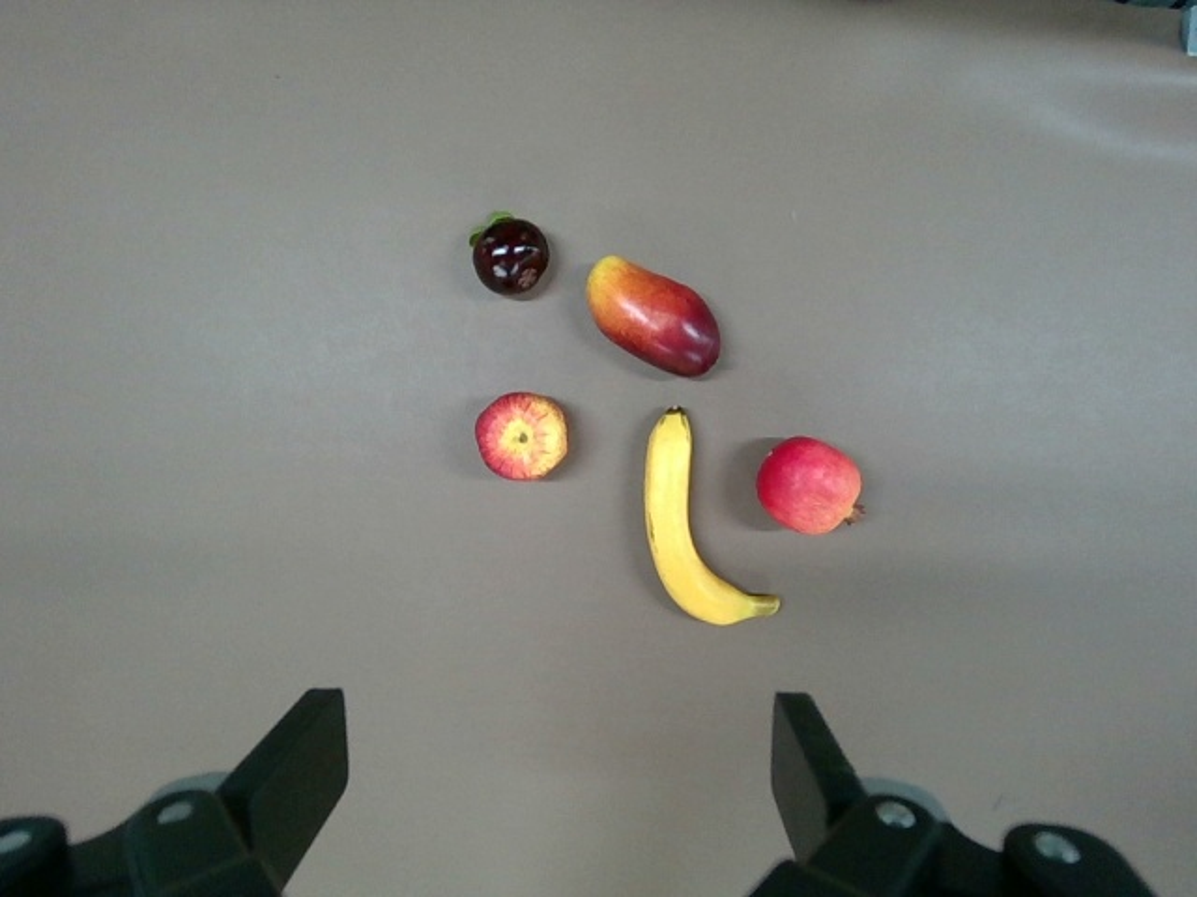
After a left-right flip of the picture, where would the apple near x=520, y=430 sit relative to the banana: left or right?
Right.
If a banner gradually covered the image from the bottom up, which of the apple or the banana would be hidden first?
The banana.
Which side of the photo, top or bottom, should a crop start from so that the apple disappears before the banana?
Top.
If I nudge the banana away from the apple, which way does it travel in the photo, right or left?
Right.
